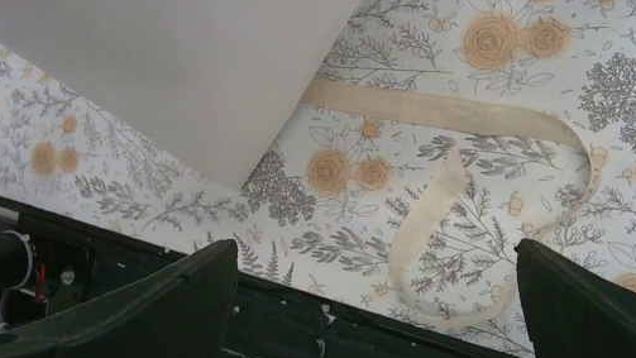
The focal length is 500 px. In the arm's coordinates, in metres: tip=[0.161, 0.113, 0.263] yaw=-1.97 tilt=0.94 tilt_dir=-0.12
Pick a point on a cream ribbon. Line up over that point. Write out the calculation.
Cream ribbon: pixel (422, 110)
Where the gripper would land: (493, 216)
Error right in the image ≈ -0.056 m
Error up in the image ≈ 0.085 m
Image right, in the arm's axes = (cos(yaw), sin(yaw)) = (cos(-1.97), sin(-1.97)) = (-0.389, -0.921)
Image up, in the arm's axes = (-sin(yaw), cos(yaw)) = (0.921, -0.389)
Move = error right × image right + error up × image up = -0.056 × (-0.389, -0.921) + 0.085 × (0.921, -0.389) = (0.100, 0.019) m
New position = tip + move = (0.161, 0.113) + (0.100, 0.019) = (0.261, 0.132) m
Distance to move = √(0.100² + 0.019²) = 0.102 m
Already lined up (within 0.02 m)? 0.102 ≥ 0.02, so no
